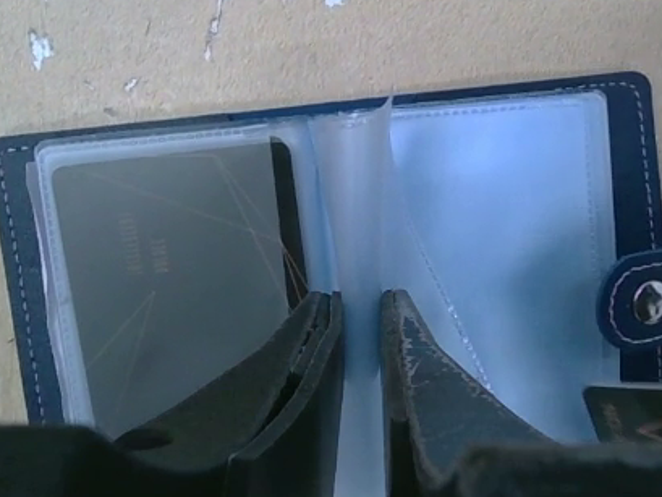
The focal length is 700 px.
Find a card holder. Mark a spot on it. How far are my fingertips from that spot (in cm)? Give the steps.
Where the fingertips would meet: at (360, 307), depth ≈ 14.8 cm
Card holder: at (470, 195), depth ≈ 16.6 cm
Forward = object depth − fingertip depth = 16.6 − 14.8 = 1.8 cm
Right of the fingertips ≈ 2.5 cm
Down from the fingertips ≈ -2.4 cm
Distance = √(forward² + right² + down²) = √(1.8² + 2.5² + (-2.4)²) = 3.9 cm
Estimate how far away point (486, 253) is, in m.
0.167
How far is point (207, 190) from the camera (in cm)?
16.5
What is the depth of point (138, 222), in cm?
16.6
